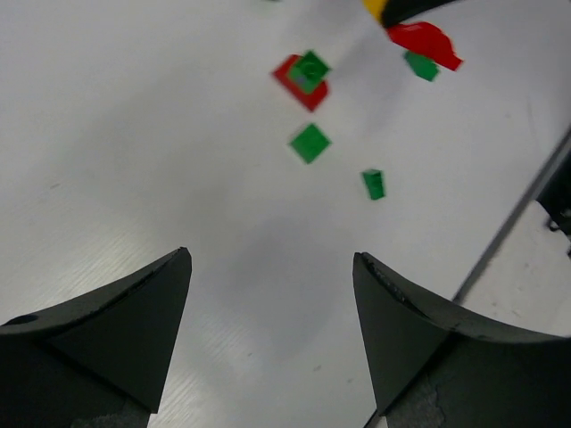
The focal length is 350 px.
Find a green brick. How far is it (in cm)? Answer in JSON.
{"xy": [310, 142], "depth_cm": 37.7}
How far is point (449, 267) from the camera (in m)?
0.43
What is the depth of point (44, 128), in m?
0.32
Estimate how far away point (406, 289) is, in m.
0.10
